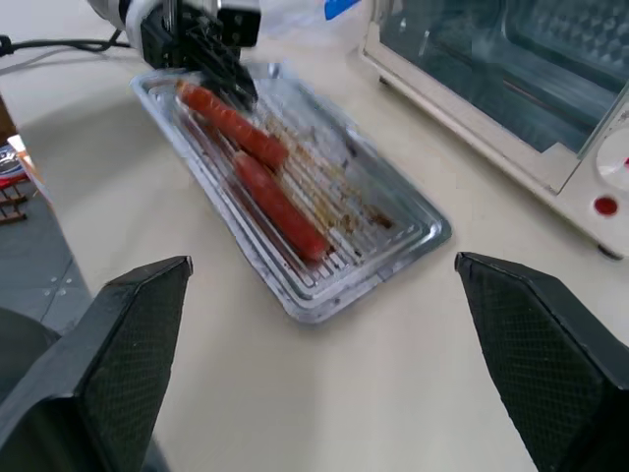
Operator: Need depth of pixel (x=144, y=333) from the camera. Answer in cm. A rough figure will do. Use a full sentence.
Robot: The z-distance from the camera to pixel (x=144, y=333) is 7cm.
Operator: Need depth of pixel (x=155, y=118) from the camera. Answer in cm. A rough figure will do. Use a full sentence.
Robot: The z-distance from the camera to pixel (x=155, y=118) is 30cm.
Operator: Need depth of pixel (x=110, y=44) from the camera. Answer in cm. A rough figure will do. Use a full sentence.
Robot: The z-distance from the camera to pixel (x=110, y=44) is 43cm.
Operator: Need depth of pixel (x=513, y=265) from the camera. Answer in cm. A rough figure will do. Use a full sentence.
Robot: The z-distance from the camera to pixel (x=513, y=265) is 8cm.
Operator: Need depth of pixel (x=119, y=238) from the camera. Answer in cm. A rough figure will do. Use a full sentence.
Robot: The z-distance from the camera to pixel (x=119, y=238) is 27cm.
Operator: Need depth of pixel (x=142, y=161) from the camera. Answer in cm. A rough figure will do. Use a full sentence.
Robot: The z-distance from the camera to pixel (x=142, y=161) is 33cm.
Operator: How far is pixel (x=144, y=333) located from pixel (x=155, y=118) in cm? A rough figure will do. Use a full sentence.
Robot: Going straight from pixel (x=144, y=333) to pixel (x=155, y=118) covers 27cm.
